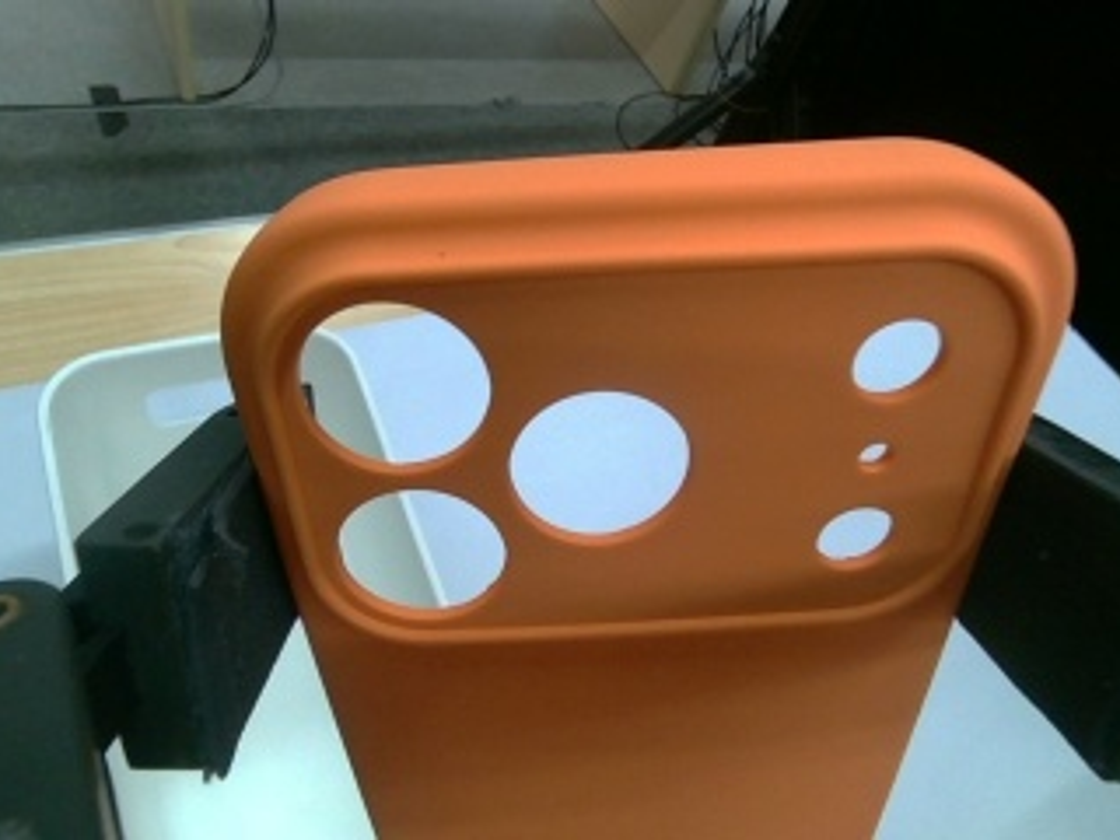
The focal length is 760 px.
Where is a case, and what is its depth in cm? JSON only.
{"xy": [635, 698], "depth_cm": 9.2}
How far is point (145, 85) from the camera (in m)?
1.52
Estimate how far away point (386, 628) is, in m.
0.09
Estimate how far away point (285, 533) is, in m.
0.08
